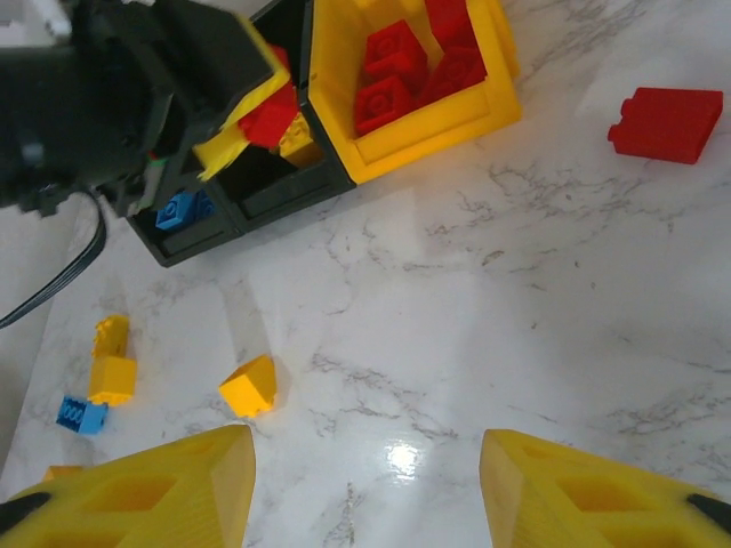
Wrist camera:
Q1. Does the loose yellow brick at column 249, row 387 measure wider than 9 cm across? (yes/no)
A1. No.

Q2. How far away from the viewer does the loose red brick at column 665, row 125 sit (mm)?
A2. Approximately 221 mm.

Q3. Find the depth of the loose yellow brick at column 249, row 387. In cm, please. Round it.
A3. 33 cm.

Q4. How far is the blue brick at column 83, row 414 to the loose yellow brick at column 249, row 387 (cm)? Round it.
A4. Just about 26 cm.

